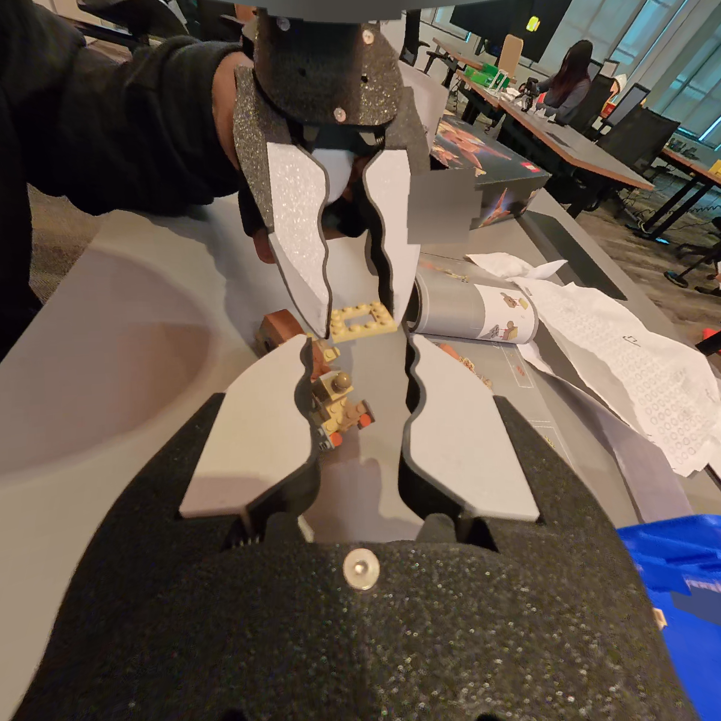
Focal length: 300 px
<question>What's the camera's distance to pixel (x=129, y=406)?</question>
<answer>Maybe 18.6 cm.</answer>
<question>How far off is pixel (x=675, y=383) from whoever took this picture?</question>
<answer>It's 27.8 cm away.</answer>
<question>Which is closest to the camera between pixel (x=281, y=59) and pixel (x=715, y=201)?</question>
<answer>The closer one is pixel (x=281, y=59).</answer>
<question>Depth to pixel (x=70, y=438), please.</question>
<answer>The depth is 16.7 cm.</answer>
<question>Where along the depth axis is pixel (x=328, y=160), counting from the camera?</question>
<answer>Somewhere near 16.6 cm.</answer>
